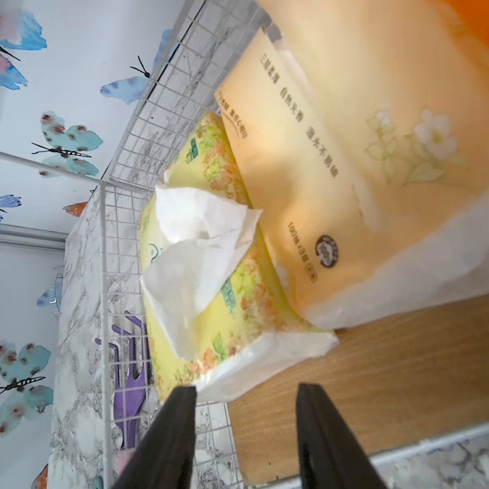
Q: If the peach pack near <373, 161> drifted to the left in the image, would it gain clearance from the yellow-green pack near <224, 317>?
A: No
Q: If the gripper drifted off the loose tissue near <197, 245> and ended up over the peach pack near <373, 161>, which way did it drift, left or right?
A: Right
